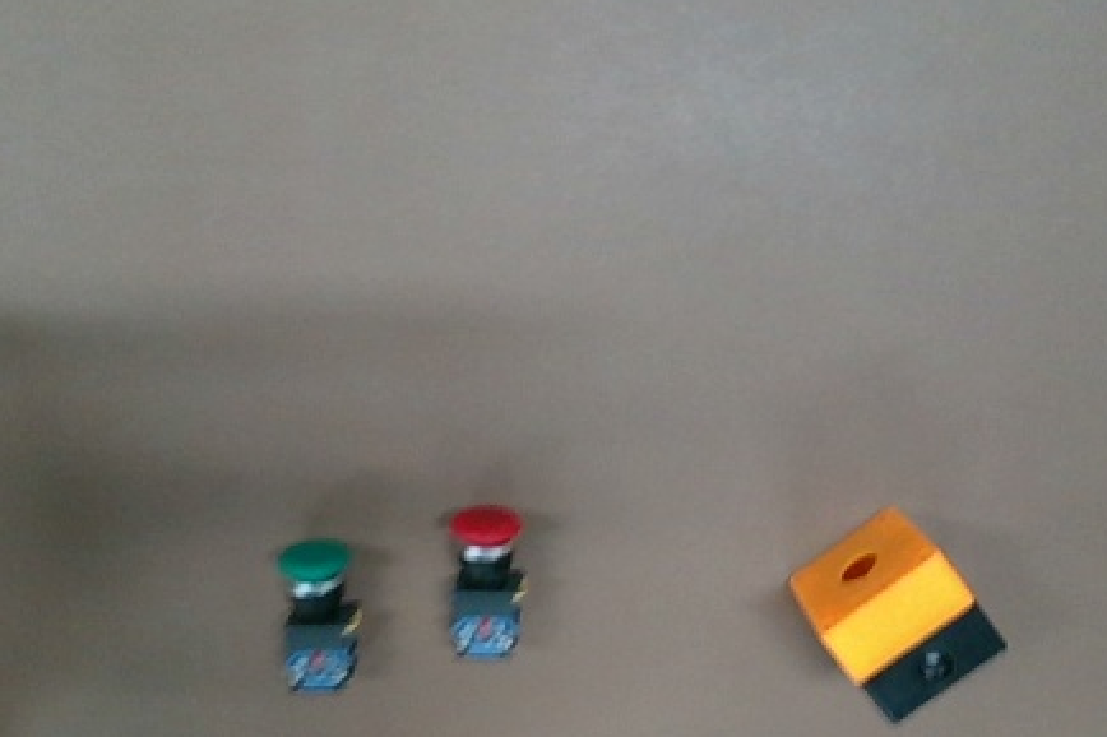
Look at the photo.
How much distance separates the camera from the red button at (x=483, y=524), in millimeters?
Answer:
about 525 mm
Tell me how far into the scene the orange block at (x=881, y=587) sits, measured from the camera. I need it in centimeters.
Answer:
about 48.9 cm
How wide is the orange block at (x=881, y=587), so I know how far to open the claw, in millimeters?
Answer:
about 71 mm
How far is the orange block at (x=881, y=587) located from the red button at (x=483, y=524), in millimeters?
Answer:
about 206 mm
